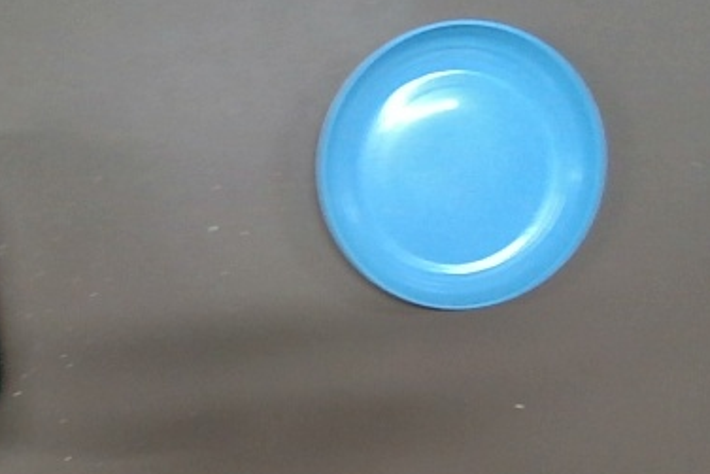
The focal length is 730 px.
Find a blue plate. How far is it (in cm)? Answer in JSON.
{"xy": [461, 153], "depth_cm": 52.4}
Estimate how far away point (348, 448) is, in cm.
57.1
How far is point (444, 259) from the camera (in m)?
0.538
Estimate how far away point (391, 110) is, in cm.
51.7
